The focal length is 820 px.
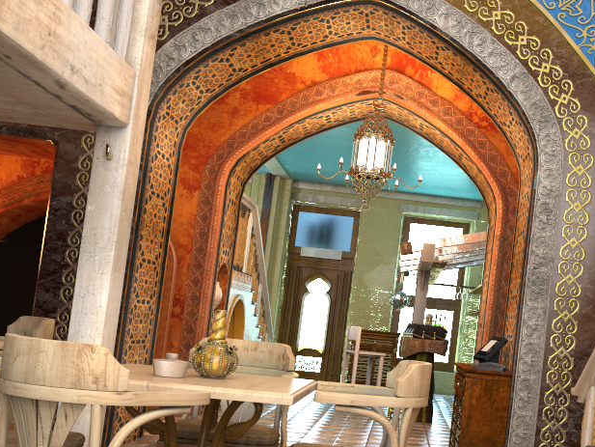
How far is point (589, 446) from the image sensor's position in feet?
18.4

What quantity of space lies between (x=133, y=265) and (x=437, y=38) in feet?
11.5

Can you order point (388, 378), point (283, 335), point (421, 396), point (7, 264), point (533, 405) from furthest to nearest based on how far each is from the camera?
point (283, 335) > point (7, 264) > point (533, 405) > point (388, 378) > point (421, 396)

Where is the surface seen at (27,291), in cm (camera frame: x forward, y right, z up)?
(1213, -356, -95)

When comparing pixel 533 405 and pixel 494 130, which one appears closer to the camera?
pixel 533 405

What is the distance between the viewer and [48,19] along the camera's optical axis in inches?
179

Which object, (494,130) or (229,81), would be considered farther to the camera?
(494,130)

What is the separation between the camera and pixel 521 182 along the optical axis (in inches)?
334

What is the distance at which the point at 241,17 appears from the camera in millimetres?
7919

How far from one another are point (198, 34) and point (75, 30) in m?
3.19

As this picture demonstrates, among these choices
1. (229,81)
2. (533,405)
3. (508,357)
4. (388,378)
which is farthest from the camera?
(229,81)

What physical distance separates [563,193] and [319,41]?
121 inches

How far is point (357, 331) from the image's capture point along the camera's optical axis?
41.2ft

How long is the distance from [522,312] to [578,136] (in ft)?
5.71

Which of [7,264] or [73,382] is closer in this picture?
[73,382]

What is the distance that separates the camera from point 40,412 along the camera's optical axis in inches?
126

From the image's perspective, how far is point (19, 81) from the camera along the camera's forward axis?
194 inches

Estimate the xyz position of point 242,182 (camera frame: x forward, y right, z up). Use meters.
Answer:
(12.07, -0.74, 0.55)

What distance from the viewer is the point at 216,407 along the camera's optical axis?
14.7 ft

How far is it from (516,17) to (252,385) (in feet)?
17.0

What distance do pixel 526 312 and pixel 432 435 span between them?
148 inches

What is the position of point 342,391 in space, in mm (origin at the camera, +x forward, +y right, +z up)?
(4490, 259, -917)

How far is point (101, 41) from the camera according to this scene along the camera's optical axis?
5220 mm
